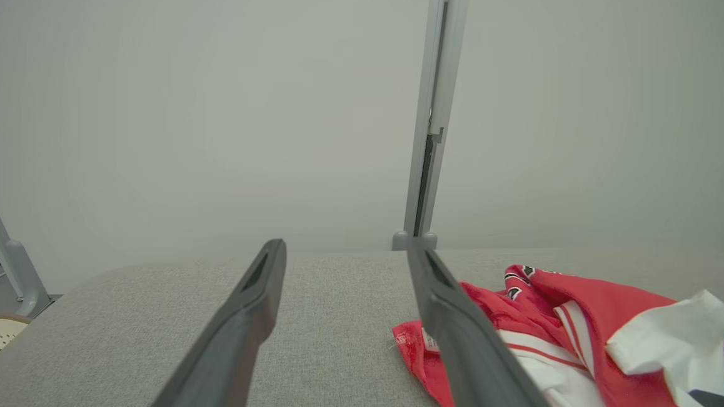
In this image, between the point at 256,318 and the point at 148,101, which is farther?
the point at 148,101

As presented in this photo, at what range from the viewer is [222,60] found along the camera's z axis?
1.983 ft

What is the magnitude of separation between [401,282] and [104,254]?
771mm

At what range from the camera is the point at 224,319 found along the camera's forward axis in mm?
71

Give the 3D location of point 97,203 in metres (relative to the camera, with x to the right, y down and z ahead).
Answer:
(-0.606, -0.001, 0.672)

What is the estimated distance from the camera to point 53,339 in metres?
0.28

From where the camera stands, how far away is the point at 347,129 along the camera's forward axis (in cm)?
68.5

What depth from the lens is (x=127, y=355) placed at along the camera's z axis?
0.857 feet

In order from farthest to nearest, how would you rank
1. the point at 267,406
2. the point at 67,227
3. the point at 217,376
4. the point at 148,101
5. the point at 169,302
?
the point at 67,227
the point at 148,101
the point at 169,302
the point at 267,406
the point at 217,376

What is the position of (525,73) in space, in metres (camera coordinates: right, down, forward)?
(0.348, -0.277, 0.672)

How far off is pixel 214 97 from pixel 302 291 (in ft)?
1.56

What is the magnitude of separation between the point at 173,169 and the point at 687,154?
49.72 inches

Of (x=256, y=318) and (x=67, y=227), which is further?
(x=67, y=227)

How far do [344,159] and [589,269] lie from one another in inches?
19.64

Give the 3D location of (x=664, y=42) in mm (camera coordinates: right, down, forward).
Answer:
(660, -354, 669)

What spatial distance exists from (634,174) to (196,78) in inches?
41.79

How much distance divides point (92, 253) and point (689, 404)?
1034 mm

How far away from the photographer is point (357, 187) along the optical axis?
0.74 m

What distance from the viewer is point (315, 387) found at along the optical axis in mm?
239

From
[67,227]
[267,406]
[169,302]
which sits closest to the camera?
[267,406]

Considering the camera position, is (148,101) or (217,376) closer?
(217,376)

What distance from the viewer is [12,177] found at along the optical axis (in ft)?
2.04

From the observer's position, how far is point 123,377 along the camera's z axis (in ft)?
0.79
